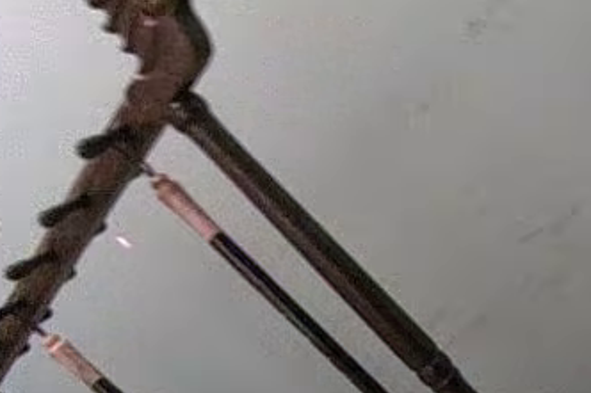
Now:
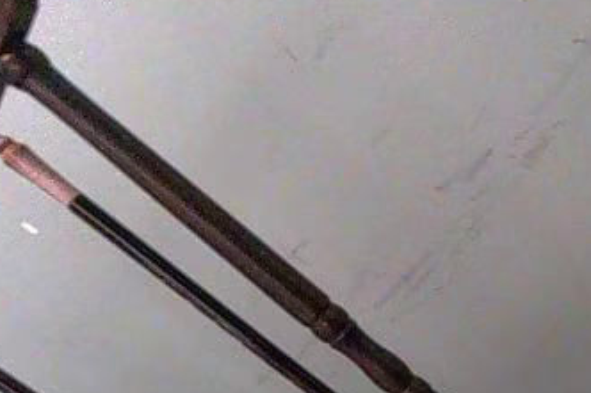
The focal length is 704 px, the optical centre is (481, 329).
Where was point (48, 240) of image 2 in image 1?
[138, 254]
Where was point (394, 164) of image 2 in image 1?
[482, 213]
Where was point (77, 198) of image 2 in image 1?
[218, 234]
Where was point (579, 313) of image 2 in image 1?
out of view
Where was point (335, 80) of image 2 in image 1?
[436, 131]
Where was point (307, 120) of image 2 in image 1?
[404, 165]
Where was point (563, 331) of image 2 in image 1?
out of view
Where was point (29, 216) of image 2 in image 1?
[125, 231]
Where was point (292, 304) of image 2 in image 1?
[403, 349]
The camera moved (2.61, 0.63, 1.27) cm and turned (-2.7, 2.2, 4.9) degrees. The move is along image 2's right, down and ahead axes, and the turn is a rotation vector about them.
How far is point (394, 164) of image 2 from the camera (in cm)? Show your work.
Match in image 1: (482, 213)
Lens distortion: small
With the camera's turn undone = (482, 213) rotated by (2.7, -2.2, -4.9) degrees = (443, 180)
Disparity in x = 443 - 394 = 49 px
Pixels from centre = 443 - 481 = -38 px
Depth = (focal length * move right - pixels from centre * move ahead) / disparity = (704 * 2.61 - (-38) * 1.27) / 49 = (1837.44 - (-48.26)) / 49 = 1885.7 / 49 = 38.5 cm
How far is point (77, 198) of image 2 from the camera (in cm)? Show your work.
Match in image 1: (218, 234)
Lens distortion: small
With the camera's turn undone = (218, 234) rotated by (2.7, -2.2, -4.9) degrees = (176, 223)
Disparity in x = 176 - 77 = 99 px
Pixels from centre = 176 - 481 = -305 px
Depth = (focal length * move right - pixels from centre * move ahead) / disparity = (704 * 2.61 - (-305) * 1.27) / 99 = (1837.44 - (-387.35)) / 99 = 2224.79 / 99 = 22.5 cm
